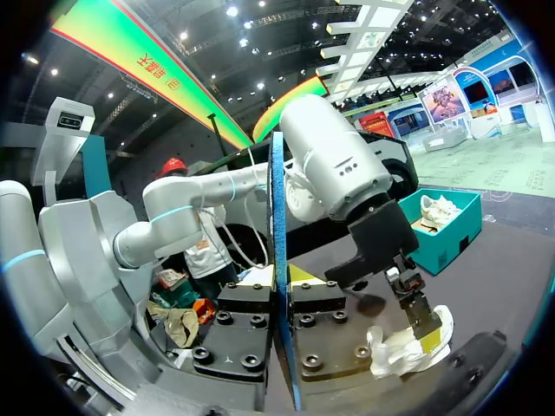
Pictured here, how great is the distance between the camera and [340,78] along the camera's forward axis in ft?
19.222

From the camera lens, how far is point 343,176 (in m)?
0.186

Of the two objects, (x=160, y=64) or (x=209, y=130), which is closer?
(x=160, y=64)

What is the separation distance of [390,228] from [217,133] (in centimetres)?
662.1

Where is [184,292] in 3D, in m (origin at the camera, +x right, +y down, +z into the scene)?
(-1.368, 1.313, 2.088)

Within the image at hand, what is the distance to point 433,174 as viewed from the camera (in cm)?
324.8

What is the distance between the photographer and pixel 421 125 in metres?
5.715

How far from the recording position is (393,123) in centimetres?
593.7

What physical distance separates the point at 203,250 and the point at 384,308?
50.76 inches

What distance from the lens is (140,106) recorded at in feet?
13.128

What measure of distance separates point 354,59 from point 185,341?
8.543 m

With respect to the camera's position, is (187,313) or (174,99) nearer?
(187,313)

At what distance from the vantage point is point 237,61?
4.543m

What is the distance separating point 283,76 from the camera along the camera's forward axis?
18.849 feet

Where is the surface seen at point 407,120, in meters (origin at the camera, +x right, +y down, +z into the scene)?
(5.239, -3.274, 5.835)

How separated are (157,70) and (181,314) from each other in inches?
233.68

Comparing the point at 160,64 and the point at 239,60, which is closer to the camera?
the point at 160,64

